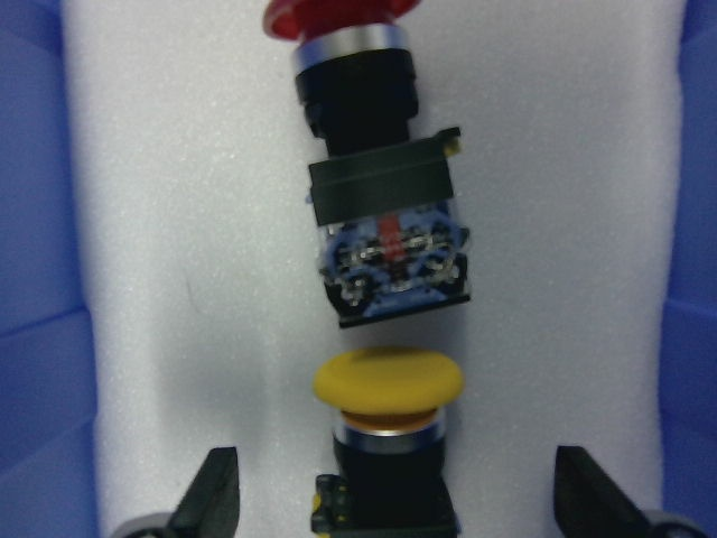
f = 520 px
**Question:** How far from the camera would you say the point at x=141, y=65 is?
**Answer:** Around 15 centimeters.

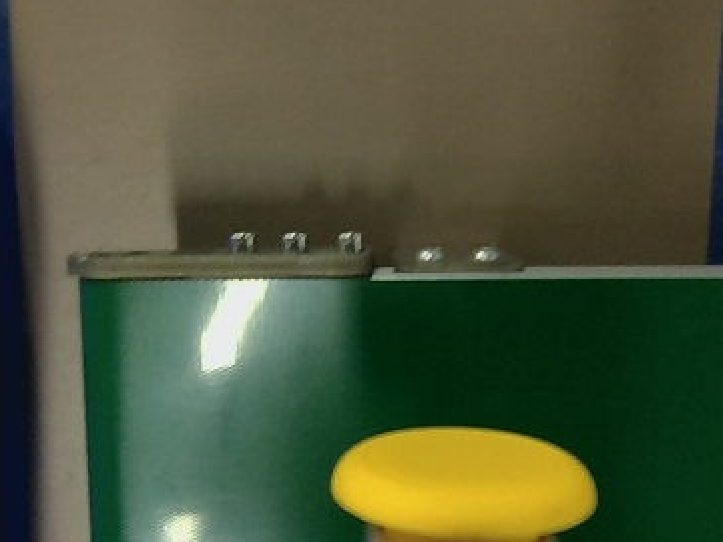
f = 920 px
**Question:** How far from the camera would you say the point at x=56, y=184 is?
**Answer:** Around 31 centimeters.

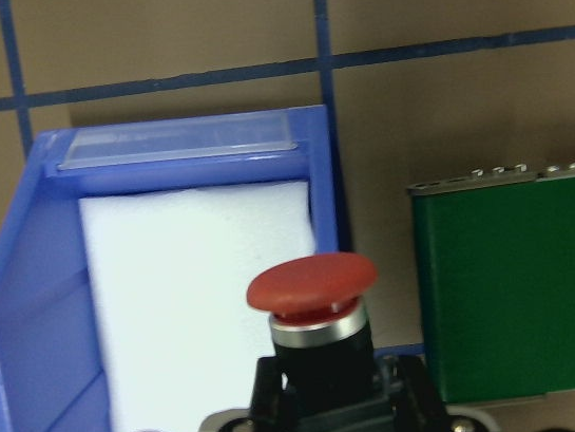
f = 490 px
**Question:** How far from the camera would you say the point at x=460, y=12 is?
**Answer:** Around 36 centimeters.

